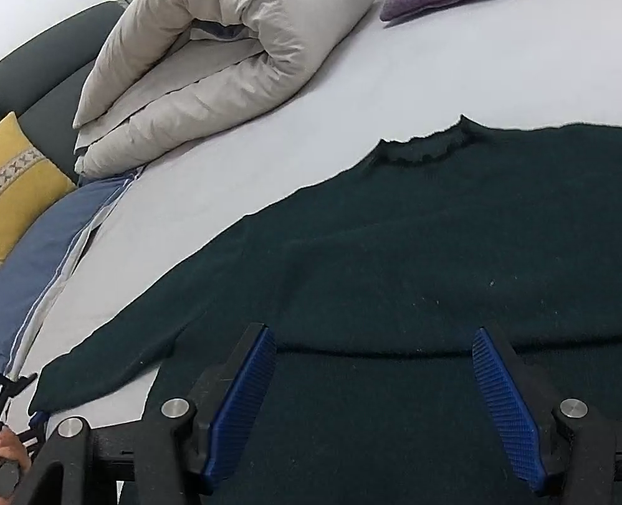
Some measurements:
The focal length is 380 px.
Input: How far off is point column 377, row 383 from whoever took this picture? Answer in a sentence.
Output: Point column 377, row 383 sits about 22.7 cm away.
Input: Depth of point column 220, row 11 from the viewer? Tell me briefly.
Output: Approximately 60.4 cm.
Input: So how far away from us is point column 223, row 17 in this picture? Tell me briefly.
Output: Looks like 61.7 cm.
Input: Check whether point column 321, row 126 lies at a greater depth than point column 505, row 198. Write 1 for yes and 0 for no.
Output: 1
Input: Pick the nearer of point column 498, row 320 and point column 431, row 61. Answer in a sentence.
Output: The closer one is point column 498, row 320.
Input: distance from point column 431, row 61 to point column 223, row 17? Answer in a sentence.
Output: It comes to 39.9 cm.
